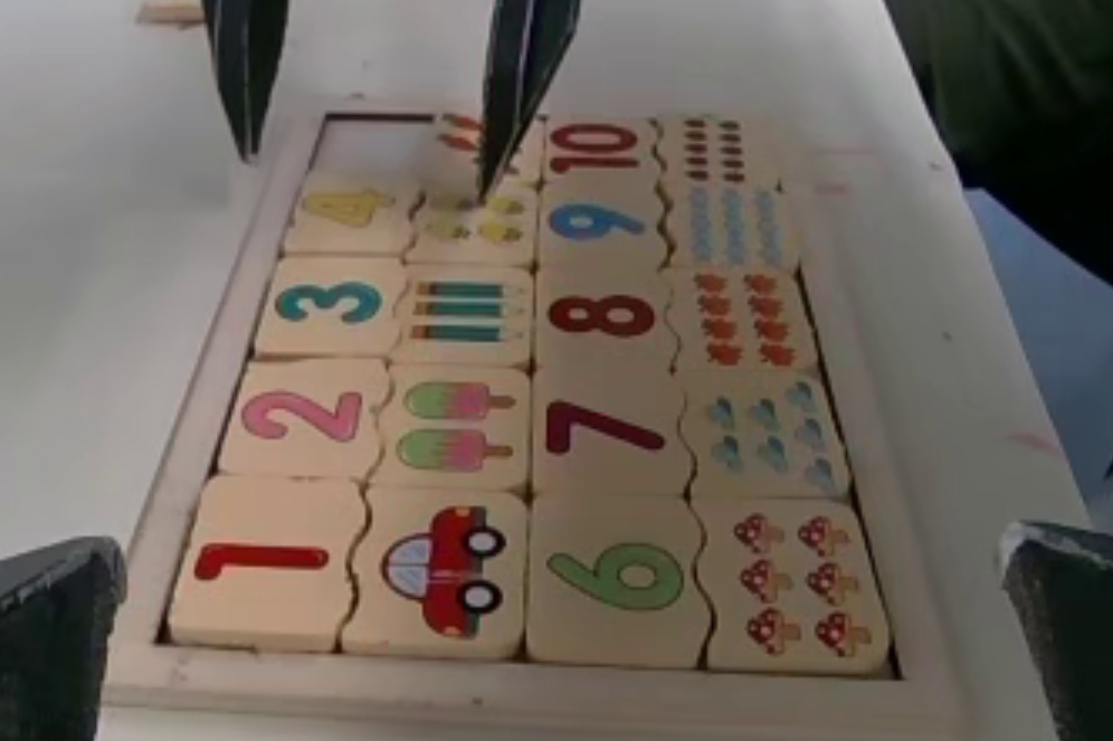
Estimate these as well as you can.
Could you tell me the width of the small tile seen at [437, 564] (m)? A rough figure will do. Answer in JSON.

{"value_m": 0.03}

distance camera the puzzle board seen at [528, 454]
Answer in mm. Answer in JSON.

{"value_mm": 239}

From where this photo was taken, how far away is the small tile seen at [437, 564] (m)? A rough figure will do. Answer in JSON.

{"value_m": 0.22}

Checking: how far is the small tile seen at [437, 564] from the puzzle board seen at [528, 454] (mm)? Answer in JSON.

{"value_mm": 31}

